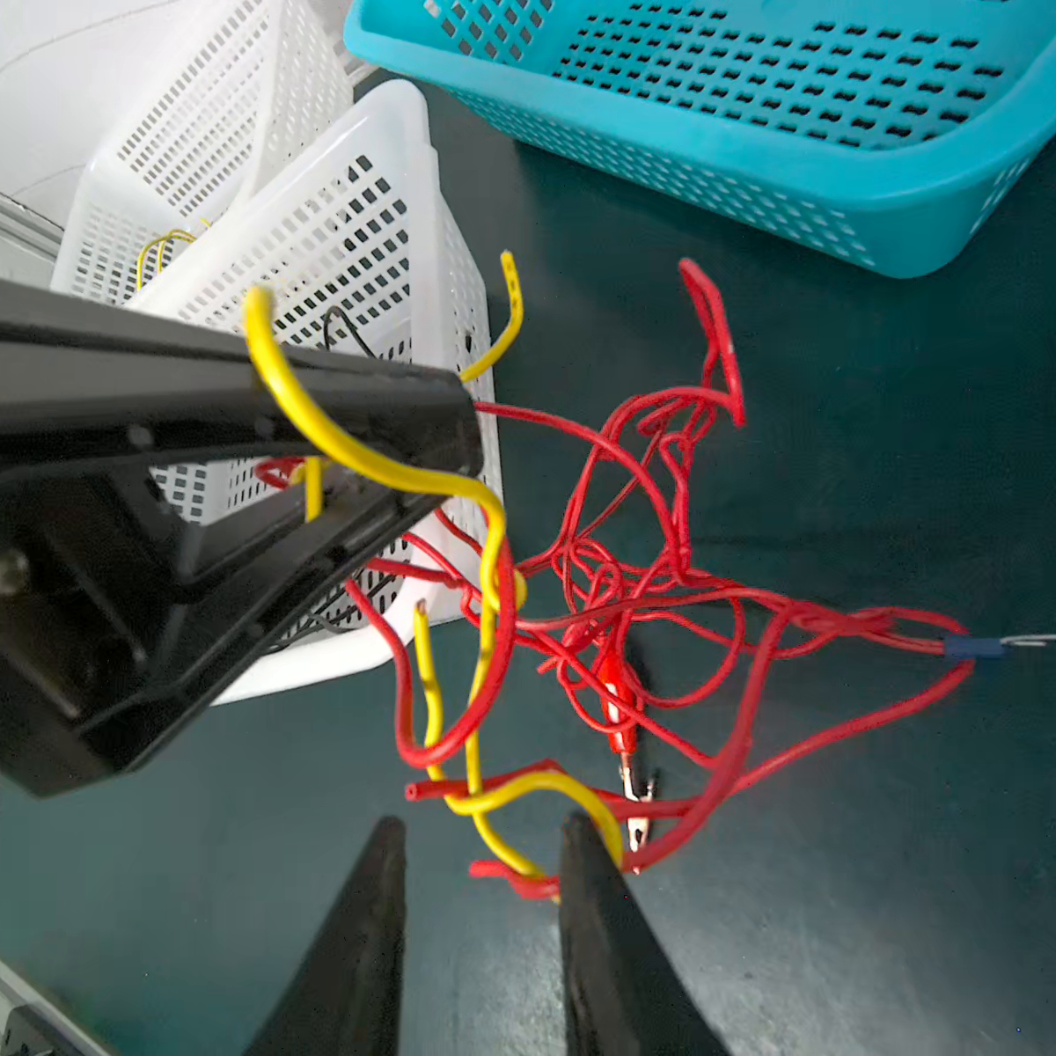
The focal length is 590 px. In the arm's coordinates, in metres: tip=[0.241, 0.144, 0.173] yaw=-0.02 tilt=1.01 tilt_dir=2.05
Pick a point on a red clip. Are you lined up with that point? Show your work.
Red clip: at (612, 703)
Where the gripper would land if it went straight down: (747, 806)
Gap right in the picture ≈ -0.045 m
Gap up in the picture ≈ 0.035 m
Picture right, in the arm's axes = (cos(yaw), sin(yaw)) = (cos(-0.02), sin(-0.02)) = (1.000, -0.020)
Picture up, in the arm's axes = (-sin(yaw), cos(yaw)) = (0.020, 1.000)
Move = gap right · picture right + gap up · picture up = -0.045 · (1.000, -0.020) + 0.035 · (0.020, 1.000) = (-0.044, 0.036) m
Goal = tip + move = (0.241, 0.144) + (-0.044, 0.036) = (0.197, 0.180) m
Distance to move = √((-0.044)² + 0.036²) = 0.057 m
Lined up (within 0.02 m)? 0.057 ≥ 0.02, so no
